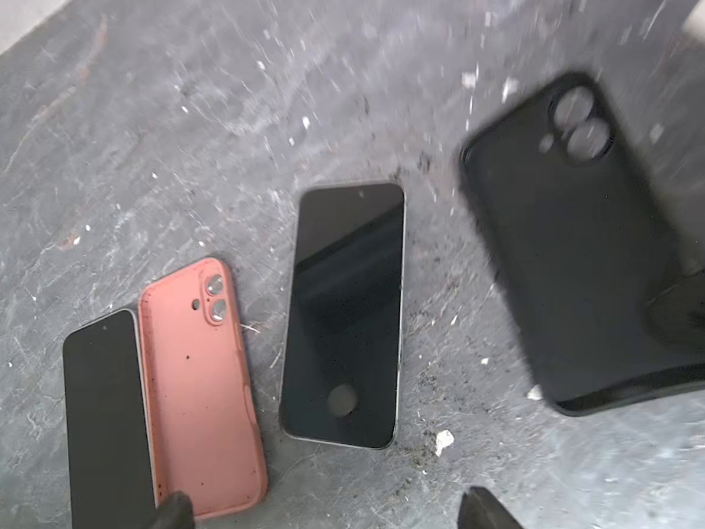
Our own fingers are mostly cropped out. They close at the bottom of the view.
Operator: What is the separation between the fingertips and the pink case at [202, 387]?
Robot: 7.4 in
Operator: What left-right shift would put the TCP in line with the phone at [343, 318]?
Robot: 0.5 in right
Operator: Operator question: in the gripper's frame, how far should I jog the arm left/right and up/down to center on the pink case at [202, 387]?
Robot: 3.1 in left, 3.2 in down
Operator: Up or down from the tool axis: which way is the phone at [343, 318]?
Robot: down
